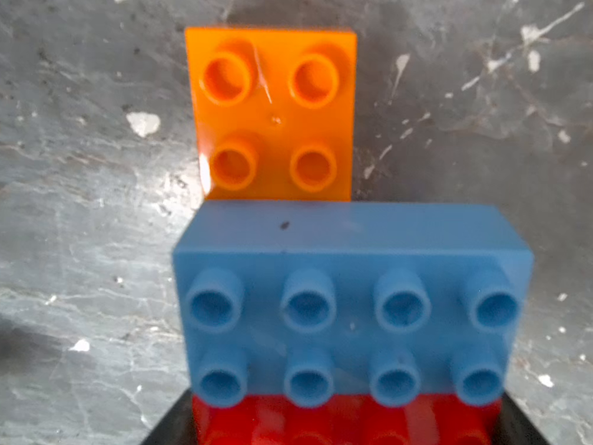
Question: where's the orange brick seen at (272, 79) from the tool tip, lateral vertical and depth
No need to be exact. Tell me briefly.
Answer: About 2 centimetres left, 7 centimetres up and 1 centimetre forward.

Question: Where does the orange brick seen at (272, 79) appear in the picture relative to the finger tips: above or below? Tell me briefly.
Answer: The orange brick seen at (272, 79) appears above the finger tips in the picture.

